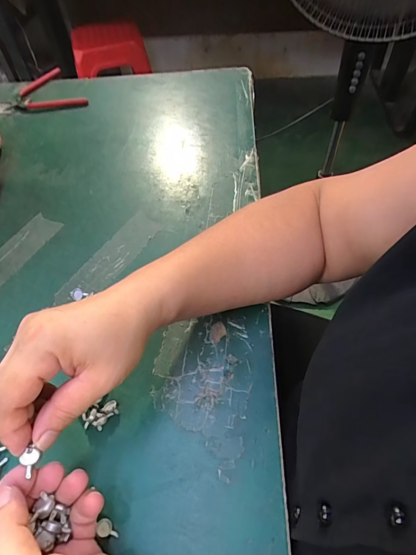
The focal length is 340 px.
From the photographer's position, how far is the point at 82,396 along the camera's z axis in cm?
20.6

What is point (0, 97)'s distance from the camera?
58.0 cm

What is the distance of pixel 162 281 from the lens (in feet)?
0.796

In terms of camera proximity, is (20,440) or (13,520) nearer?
(13,520)

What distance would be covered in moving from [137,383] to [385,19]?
78.8cm

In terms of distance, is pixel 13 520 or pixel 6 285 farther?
pixel 6 285

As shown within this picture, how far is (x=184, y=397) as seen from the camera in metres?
0.283

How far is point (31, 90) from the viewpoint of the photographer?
60.3cm

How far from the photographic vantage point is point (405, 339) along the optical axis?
0.198 meters

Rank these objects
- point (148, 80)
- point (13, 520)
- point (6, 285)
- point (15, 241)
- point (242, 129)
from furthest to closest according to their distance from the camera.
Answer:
point (148, 80), point (242, 129), point (15, 241), point (6, 285), point (13, 520)

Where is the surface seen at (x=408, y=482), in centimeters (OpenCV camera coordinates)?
(9.7, 9.9, 16.7)

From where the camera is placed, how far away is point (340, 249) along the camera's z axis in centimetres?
30.2

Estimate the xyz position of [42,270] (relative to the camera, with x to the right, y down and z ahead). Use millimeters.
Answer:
(-179, -8, 369)

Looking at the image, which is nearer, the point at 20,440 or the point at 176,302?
the point at 20,440

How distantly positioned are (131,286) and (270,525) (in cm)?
18.6

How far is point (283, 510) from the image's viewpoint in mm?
234

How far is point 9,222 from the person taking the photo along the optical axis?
41.6cm

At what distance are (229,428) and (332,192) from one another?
217 mm

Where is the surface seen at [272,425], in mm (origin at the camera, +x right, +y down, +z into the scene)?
(50, 115, 266)

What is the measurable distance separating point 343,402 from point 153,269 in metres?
0.154

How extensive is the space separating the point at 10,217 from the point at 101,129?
19.6cm

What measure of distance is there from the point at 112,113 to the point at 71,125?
6.6cm

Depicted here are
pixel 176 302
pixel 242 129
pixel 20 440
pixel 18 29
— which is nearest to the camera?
pixel 20 440
